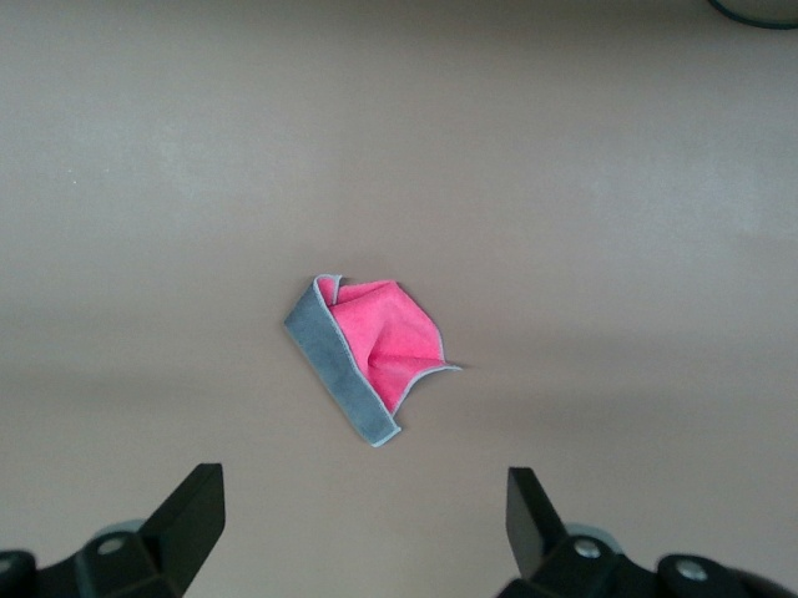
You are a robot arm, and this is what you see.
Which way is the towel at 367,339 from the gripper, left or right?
left
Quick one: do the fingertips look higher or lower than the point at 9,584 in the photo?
higher
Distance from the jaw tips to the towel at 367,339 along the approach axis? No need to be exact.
around 15 in
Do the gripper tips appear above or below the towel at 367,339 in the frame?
below
